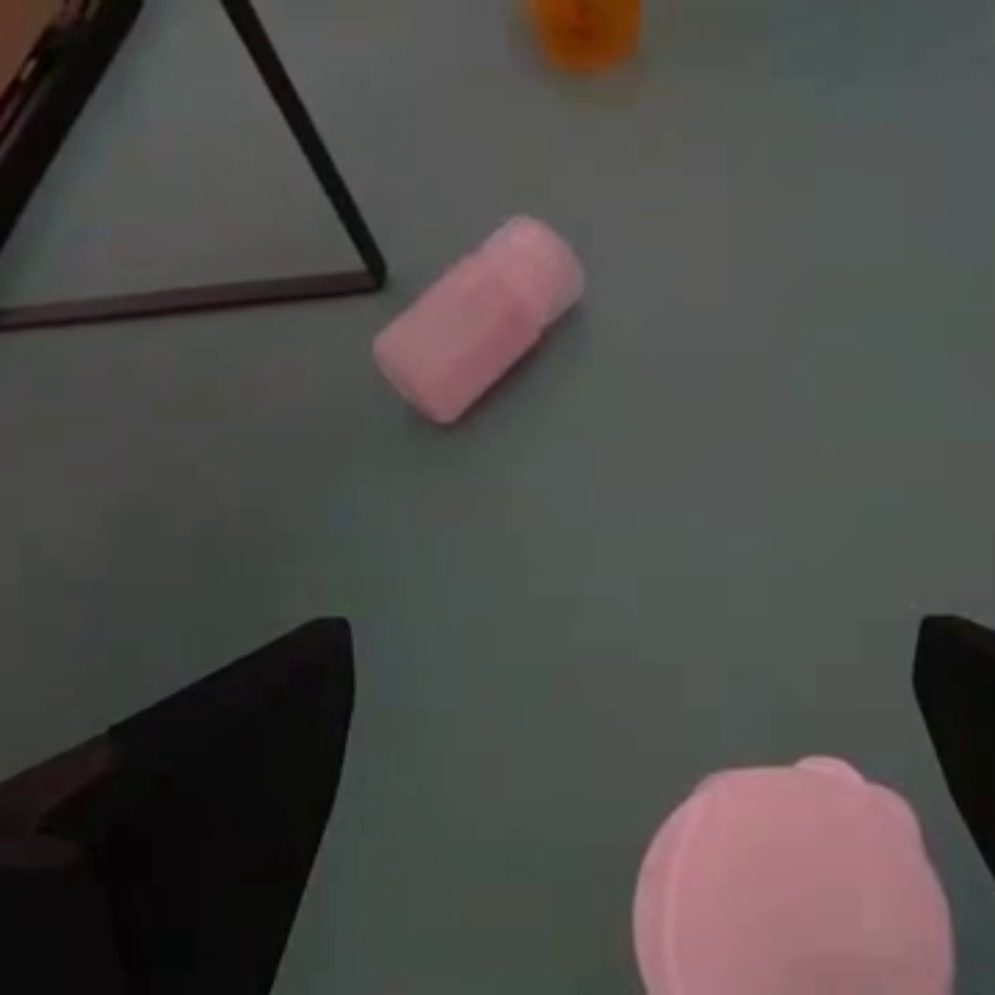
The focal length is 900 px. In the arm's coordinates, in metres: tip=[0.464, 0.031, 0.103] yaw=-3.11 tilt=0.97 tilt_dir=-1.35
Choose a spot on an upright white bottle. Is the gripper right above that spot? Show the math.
Upright white bottle: pixel (797, 883)
Going straight down, the gripper lands at: (733, 860)
Gap right in the image ~ 0.015 m
Gap up in the image ~ -0.021 m
Image right, in the arm's axes = (cos(yaw), sin(yaw)) = (cos(-3.11), sin(-3.11)) = (-1.000, -0.032)
Image up, in the arm's axes = (-sin(yaw), cos(yaw)) = (0.032, -1.000)
Move = gap right * image right + gap up * image up = 0.015 * (-1.000, -0.032) + (-0.021) * (0.032, -1.000) = (-0.016, 0.021) m
New position = tip + move = (0.464, 0.031) + (-0.016, 0.021) = (0.448, 0.052) m
Length of the move = sqrt((-0.016)**2 + 0.021**2) = 0.026 m
Lined up (within 0.02 m)? 0.026 >= 0.02, so no
